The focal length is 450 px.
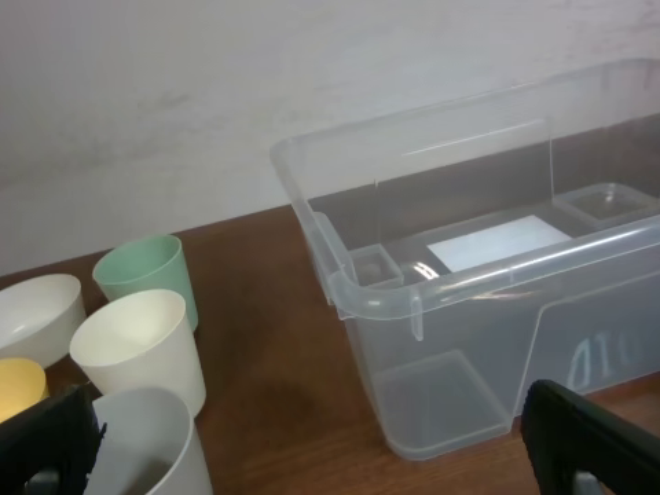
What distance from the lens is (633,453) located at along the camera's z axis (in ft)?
0.22

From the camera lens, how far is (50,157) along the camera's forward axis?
524 mm

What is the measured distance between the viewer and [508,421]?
0.27m

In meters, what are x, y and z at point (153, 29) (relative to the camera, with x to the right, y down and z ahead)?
(-0.200, -0.247, 0.497)

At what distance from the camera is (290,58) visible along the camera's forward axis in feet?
1.80

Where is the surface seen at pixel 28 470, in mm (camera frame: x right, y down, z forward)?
(-50, 37, 72)

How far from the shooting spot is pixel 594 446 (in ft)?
0.24

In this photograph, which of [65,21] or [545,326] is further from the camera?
[65,21]

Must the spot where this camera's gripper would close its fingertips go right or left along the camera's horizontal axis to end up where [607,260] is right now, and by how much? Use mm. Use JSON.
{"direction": "right", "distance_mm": 128}

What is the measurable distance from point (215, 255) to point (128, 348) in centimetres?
22.5

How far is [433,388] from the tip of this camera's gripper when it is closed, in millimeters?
159

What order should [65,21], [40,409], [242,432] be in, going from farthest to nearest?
[65,21] > [242,432] > [40,409]

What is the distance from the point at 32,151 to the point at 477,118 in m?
0.50

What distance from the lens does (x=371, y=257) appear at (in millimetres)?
463

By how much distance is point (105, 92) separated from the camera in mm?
510

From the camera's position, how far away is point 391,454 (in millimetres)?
274

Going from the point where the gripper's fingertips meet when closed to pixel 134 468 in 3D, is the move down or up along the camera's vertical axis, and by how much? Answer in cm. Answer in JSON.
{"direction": "down", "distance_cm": 8.9}

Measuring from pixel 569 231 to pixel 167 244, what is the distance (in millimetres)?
387

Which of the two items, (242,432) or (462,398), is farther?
(242,432)

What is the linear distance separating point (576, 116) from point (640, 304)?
0.29 m

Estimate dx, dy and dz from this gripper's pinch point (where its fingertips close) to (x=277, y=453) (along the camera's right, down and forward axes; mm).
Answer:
(-30, 99, 192)

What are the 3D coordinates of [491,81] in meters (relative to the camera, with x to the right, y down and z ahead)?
(0.223, -0.230, 0.624)

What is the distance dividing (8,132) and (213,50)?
25.6cm

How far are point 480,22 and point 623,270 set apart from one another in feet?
1.56

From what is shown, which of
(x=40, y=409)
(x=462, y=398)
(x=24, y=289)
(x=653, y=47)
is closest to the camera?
(x=40, y=409)

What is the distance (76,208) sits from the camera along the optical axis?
55.6cm

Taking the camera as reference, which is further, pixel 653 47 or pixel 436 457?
pixel 653 47
